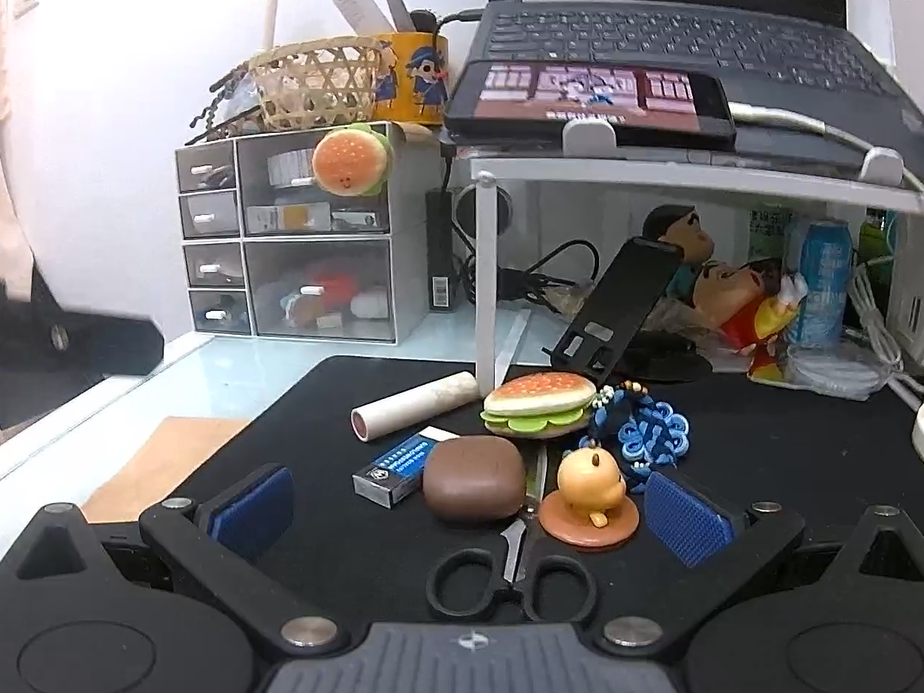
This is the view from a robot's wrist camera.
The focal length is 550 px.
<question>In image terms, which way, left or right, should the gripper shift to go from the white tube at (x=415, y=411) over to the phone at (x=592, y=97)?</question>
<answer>Right</answer>
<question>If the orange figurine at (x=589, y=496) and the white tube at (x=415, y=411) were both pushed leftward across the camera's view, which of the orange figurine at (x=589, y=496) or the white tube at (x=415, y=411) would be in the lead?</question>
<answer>The white tube</answer>
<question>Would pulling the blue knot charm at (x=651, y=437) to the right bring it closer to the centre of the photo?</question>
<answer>No</answer>
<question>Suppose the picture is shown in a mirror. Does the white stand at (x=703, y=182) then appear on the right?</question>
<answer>No</answer>
